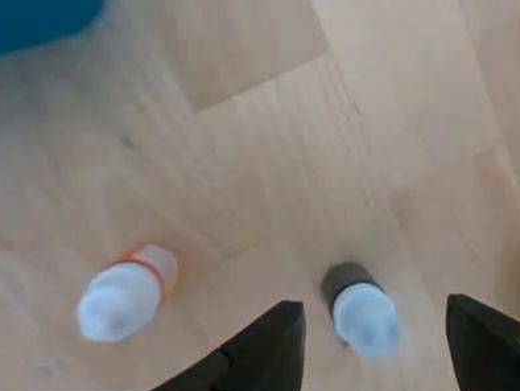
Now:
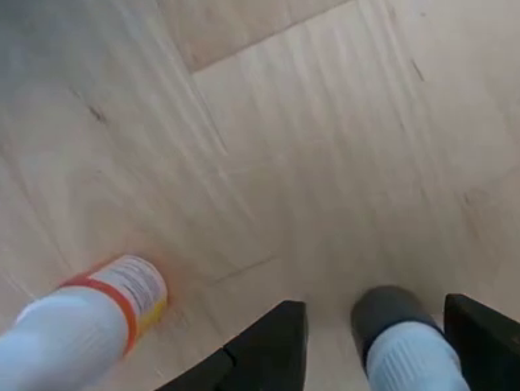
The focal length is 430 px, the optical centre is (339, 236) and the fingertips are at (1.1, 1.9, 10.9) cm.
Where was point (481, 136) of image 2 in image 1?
[403, 153]
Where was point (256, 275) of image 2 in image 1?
[246, 257]
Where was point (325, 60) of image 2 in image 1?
[293, 102]
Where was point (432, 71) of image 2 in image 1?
[367, 109]
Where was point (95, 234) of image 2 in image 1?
[124, 228]
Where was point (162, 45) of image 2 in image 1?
[175, 92]
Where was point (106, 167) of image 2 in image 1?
[132, 179]
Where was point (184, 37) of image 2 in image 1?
[191, 87]
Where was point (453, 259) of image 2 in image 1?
[389, 242]
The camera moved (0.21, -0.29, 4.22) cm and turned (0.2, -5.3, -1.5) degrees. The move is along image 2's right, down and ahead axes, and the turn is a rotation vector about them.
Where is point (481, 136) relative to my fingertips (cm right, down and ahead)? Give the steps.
Match in image 1: (403, 153)
Lens distortion: small
Without the rotation = (403, 153) rotated by (-0.2, 5.3, 1.5) degrees = (446, 155)
Disparity in x = 446 − 481 = -35 px
Pixels from centre = 446 − 339 = 107 px
Depth = (focal length × move right − pixels from centre × move ahead) / disparity = (430 × 0.21 − 107 × 4.22) / (-35) = (90.3 − 451.54) / (-35) = -361.24 / (-35) = 10.3 cm
Right of the camera = (x − centre x) × depth / focal length = (481 − 339) × 10.3 / 430 = 3.4 cm
Down from the camera = (y − centre y) × depth / focal length = (136 − 236) × 10.3 / 430 = -2.4 cm
Offset = (right, down, depth) − fingertips = (3.4, -2.4, 10.3) − (1.1, 1.9, 10.9) = (2.3, -4.3, -0.6) cm
Is that point where the fingertips would close? no
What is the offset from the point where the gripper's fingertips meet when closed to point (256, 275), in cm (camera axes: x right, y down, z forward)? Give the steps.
Match in image 1: (246, 257)
Lens distortion: small
Without the rotation = (246, 257) rotated by (-0.2, 5.3, 1.5) degrees = (286, 256)
Disparity in x = 286 − 256 = 30 px
Pixels from centre = 286 − 339 = -53 px
Depth = (focal length × move right − pixels from centre × move ahead) / disparity = (430 × 0.21 − (-53) × 4.22) / 30 = (90.3 − (-223.66)) / 30 = 313.96 / 30 = 10.5 cm
Right of the camera = (x − centre x) × depth / focal length = (256 − 339) × 10.5 / 430 = -2.0 cm
Down from the camera = (y − centre y) × depth / focal length = (275 − 236) × 10.5 / 430 = 1.0 cm
Offset = (right, down, depth) − fingertips = (-2.0, 1.0, 10.5) − (1.1, 1.9, 10.9) = (-3.1, -0.9, -0.4) cm
Is that point where the fingertips would close? maybe
